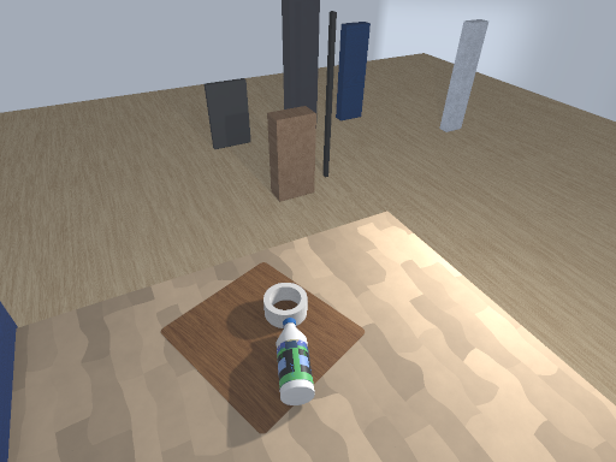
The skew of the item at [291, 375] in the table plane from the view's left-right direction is 83 degrees.
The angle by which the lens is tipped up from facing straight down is 52 degrees.
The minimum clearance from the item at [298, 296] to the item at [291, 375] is 9 millimetres.
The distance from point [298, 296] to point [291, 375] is 243 millimetres.
